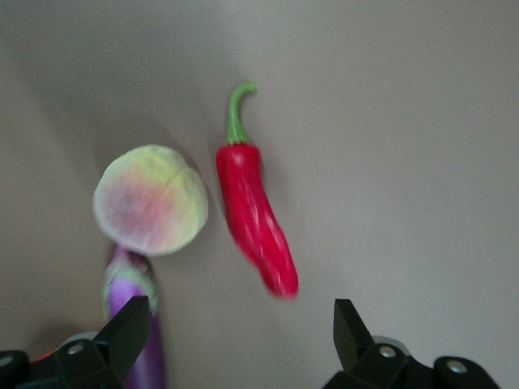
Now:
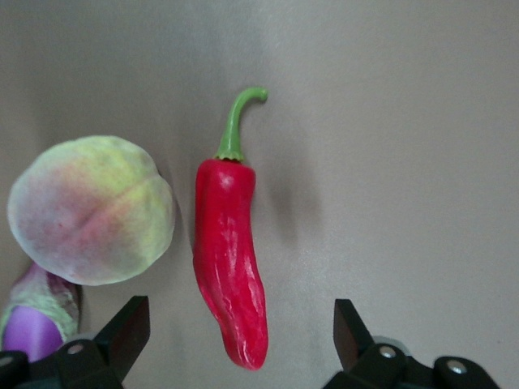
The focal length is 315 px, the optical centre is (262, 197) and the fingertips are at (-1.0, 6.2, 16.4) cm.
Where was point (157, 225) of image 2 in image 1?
[196, 201]
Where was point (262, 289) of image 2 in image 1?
[283, 234]
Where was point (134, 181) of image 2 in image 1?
[173, 173]
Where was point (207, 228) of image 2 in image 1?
[231, 196]
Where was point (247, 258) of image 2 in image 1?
[267, 214]
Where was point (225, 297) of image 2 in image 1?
[256, 244]
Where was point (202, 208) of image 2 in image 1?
[225, 183]
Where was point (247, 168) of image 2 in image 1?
[252, 147]
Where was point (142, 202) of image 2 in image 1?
[182, 186]
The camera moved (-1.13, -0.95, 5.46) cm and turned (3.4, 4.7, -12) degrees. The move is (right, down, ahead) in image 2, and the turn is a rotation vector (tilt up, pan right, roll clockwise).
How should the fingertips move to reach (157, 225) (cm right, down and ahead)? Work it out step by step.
Same point in image 1: (196, 201)
Lens distortion: small
Corrected for the turn = (196, 201) rotated by (-3.4, -4.7, 12) degrees = (167, 203)
Shift in y = 203 - 225 = -22 px
Pixels from centre = 203 - 197 = 6 px
Depth = (focal length * move down - pixels from centre * move ahead) / shift = (315 * (-0.95) - 6 * 5.46) / (-22) = (-299.25 - 32.76) / (-22) = -332.01 / (-22) = 15.1 cm
Right of the camera = (x - centre x) * depth / focal length = (157 - 262) * 15.1 / 315 = -5.0 cm
Down from the camera = (y - centre y) * depth / focal length = (225 - 197) * 15.1 / 315 = 1.3 cm
Offset = (right, down, depth) - fingertips = (-5.0, 1.3, 15.1) - (-1.0, 6.2, 16.4) = (-4.0, -4.9, -1.3) cm
If I closed now, would that point be between the fingertips? no
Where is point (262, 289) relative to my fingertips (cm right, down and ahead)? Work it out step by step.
Same point in image 1: (283, 234)
Lens distortion: small
Corrected for the turn = (283, 234) rotated by (-3.4, -4.7, 12) degrees = (247, 254)
Shift in y = 254 - 289 = -35 px
Pixels from centre = 254 - 197 = 57 px
Depth = (focal length * move down - pixels from centre * move ahead) / shift = (315 * (-0.95) - 57 * 5.46) / (-35) = (-299.25 - 311.22) / (-35) = -610.47 / (-35) = 17.4 cm
Right of the camera = (x - centre x) * depth / focal length = (262 - 262) * 17.4 / 315 = 0.0 cm
Down from the camera = (y - centre y) * depth / focal length = (289 - 197) * 17.4 / 315 = 5.1 cm
Offset = (right, down, depth) - fingertips = (0.0, 5.1, 17.4) - (-1.0, 6.2, 16.4) = (1.0, -1.1, 1.0) cm
If I closed now, would that point be between the fingertips? maybe
